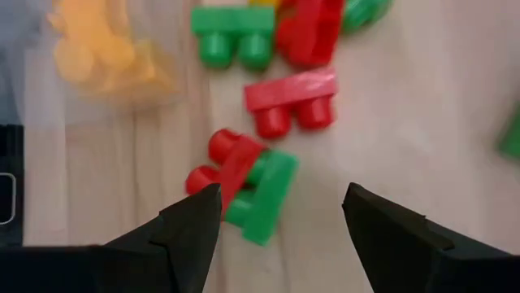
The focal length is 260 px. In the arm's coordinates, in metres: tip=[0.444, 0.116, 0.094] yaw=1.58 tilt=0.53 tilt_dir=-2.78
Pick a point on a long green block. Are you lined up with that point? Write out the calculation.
Long green block: pixel (253, 212)
Going straight down, the gripper lands at: (299, 189)
Gap right in the image ≈ -0.027 m
Gap up in the image ≈ -0.015 m
Image right, in the arm's axes = (cos(yaw), sin(yaw)) = (cos(1.58), sin(1.58)) = (-0.009, 1.000)
Image up, in the arm's axes = (-sin(yaw), cos(yaw)) = (-1.000, -0.009)
Move = gap right * image right + gap up * image up = -0.027 * (-0.009, 1.000) + (-0.015) * (-1.000, -0.009) = (0.015, -0.027) m
Target = tip + move = (0.444, 0.116) + (0.015, -0.027) = (0.459, 0.089) m
Length of the move = sqrt(0.015^2 + (-0.027)^2) = 0.031 m
Lined up (within 0.02 m)? 0.031 >= 0.02, so no
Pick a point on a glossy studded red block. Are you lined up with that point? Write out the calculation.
Glossy studded red block: pixel (298, 94)
Going straight down, the gripper lands at: (299, 189)
Gap right in the image ≈ 0.003 m
Gap up in the image ≈ 0.064 m
Image right, in the arm's axes = (cos(yaw), sin(yaw)) = (cos(1.58), sin(1.58)) = (-0.009, 1.000)
Image up, in the arm's axes = (-sin(yaw), cos(yaw)) = (-1.000, -0.009)
Move = gap right * image right + gap up * image up = 0.003 * (-0.009, 1.000) + 0.064 * (-1.000, -0.009) = (-0.064, 0.002) m
Target = tip + move = (0.444, 0.116) + (-0.064, 0.002) = (0.380, 0.118) m
Length of the move = sqrt((-0.064)^2 + 0.002^2) = 0.064 m
Lined up (within 0.02 m)? 0.064 >= 0.02, so no
